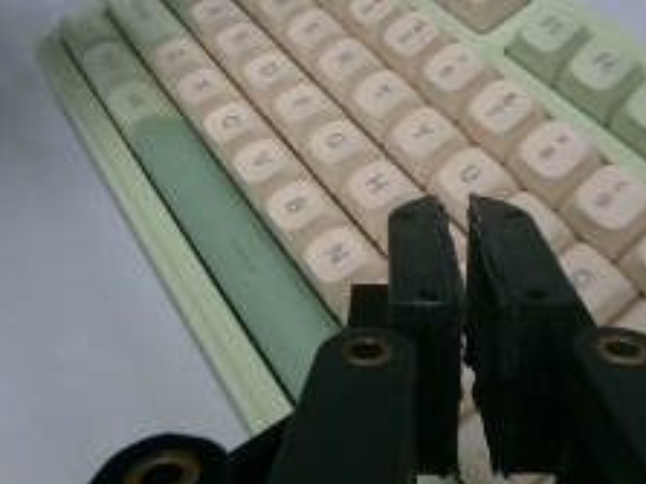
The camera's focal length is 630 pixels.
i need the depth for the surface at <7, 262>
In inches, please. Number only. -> 8.6
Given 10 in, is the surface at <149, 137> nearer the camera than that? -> yep
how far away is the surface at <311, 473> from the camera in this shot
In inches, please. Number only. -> 2.0
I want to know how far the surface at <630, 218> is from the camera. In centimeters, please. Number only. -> 13.3
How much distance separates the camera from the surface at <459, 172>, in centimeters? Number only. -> 15.5
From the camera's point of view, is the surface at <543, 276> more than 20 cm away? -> nope
